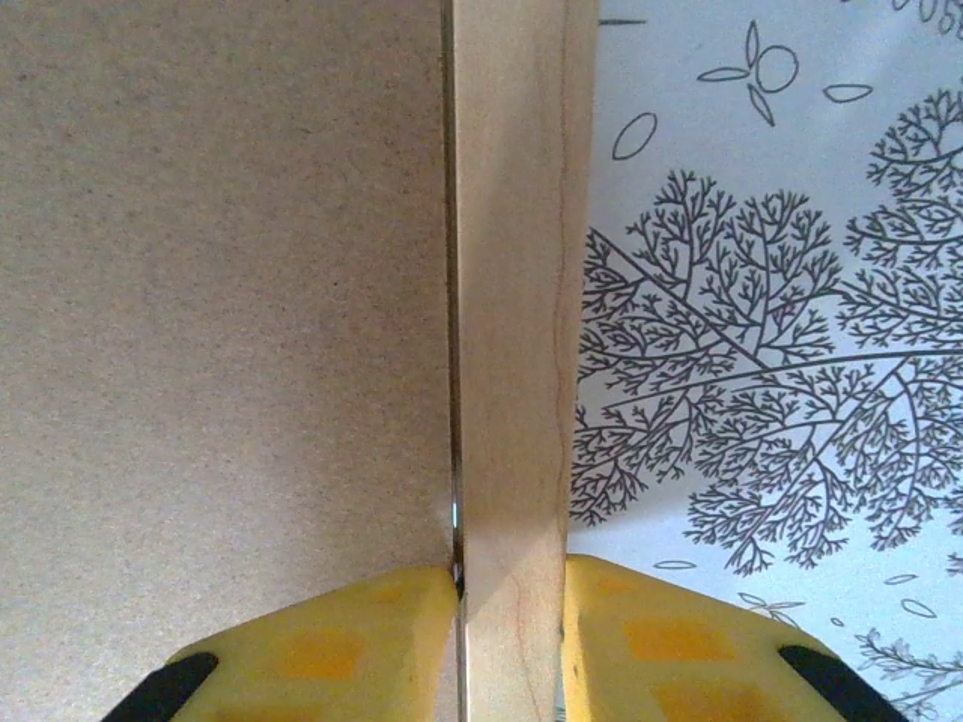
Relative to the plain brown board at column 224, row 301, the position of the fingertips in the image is lower.
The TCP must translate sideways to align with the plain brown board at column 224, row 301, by 3.6 centimetres to the left.
